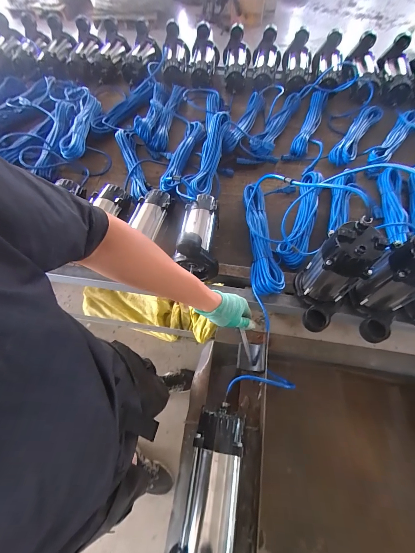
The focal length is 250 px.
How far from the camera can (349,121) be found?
0.964 metres

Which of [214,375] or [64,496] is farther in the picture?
[214,375]

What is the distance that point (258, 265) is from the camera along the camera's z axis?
2.161 feet

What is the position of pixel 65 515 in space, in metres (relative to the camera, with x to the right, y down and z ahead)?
(-0.152, 0.257, 0.273)

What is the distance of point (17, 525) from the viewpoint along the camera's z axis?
209 mm

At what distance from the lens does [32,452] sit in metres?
0.216

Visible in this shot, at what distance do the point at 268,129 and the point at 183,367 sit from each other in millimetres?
1116

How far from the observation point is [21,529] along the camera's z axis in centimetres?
21.5

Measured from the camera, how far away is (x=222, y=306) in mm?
500

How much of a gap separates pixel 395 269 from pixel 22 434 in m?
0.606

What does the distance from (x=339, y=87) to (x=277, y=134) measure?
1.042ft

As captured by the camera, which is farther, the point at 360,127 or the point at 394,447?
the point at 360,127

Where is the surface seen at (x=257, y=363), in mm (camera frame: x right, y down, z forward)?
(110, 193, 560)

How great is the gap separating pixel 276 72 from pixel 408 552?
1502 mm

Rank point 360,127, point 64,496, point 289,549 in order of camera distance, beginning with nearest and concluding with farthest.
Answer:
point 64,496
point 289,549
point 360,127

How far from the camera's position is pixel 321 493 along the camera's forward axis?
0.619 meters

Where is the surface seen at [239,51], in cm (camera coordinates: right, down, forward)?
(12.9, -90.1, 101.7)

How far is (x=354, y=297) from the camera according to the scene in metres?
0.616

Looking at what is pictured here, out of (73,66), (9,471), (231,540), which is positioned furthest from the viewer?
(73,66)

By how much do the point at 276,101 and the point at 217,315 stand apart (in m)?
0.812

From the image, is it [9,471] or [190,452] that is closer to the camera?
[9,471]

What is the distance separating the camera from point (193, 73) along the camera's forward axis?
100.4cm

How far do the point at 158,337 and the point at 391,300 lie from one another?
1070 millimetres
